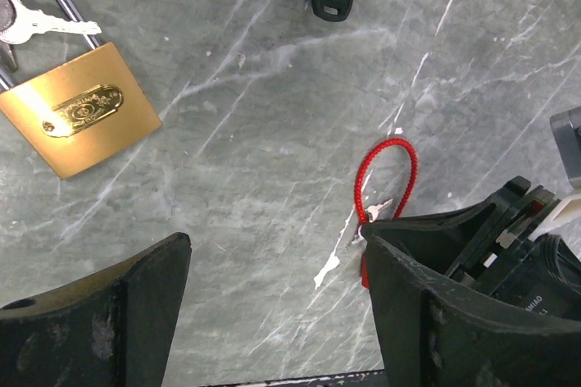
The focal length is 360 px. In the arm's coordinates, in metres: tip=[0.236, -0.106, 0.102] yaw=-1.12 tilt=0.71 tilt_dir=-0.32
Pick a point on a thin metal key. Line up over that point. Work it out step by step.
Thin metal key: at (33, 22)
Spot straight below the gripper: (206, 176)
Gap right in the picture ≈ -0.073 m
Gap up in the picture ≈ 0.084 m
Picture right, in the arm's axes = (cos(yaw), sin(yaw)) = (cos(-1.12), sin(-1.12)) = (0.436, -0.900)
Picture up, in the arm's axes = (-sin(yaw), cos(yaw)) = (0.900, 0.436)
Move = gap right · picture right + gap up · picture up = -0.073 · (0.436, -0.900) + 0.084 · (0.900, 0.436) = (0.044, 0.102) m
Goal = tip + move = (0.236, -0.106) + (0.044, 0.102) = (0.280, -0.004) m
Distance to move = √(0.044² + 0.102²) = 0.111 m
Lined up before the move (within 0.02 m)? 0.111 ≥ 0.02, so no
